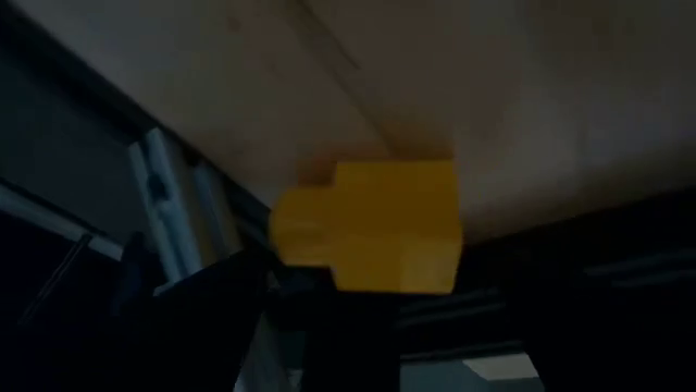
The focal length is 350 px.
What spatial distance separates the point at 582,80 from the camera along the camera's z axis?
0.286ft

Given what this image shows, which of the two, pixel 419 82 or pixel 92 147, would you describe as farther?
pixel 92 147

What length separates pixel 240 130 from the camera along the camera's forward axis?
111 millimetres

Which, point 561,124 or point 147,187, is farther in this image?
point 147,187

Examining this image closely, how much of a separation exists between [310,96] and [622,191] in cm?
10.4

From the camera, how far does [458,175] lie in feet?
0.381

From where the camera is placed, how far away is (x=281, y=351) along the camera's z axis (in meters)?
0.128

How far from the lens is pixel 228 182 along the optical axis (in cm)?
13.0

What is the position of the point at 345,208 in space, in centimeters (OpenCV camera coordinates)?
(-0.2, 0.3, 10.5)

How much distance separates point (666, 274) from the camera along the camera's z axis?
11.4 centimetres

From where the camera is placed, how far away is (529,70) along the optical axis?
0.285 ft

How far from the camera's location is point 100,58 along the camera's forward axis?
0.317ft

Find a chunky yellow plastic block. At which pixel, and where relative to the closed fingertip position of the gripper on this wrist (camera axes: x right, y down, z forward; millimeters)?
(374, 222), offset (-4, -11, -8)

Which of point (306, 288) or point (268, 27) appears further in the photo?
point (306, 288)

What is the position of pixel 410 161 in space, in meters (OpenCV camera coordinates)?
(0.019, -0.011, 0.113)

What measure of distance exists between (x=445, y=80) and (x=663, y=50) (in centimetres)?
4.8

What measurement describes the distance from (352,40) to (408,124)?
0.029 metres

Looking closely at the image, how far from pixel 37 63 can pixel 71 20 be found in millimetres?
22
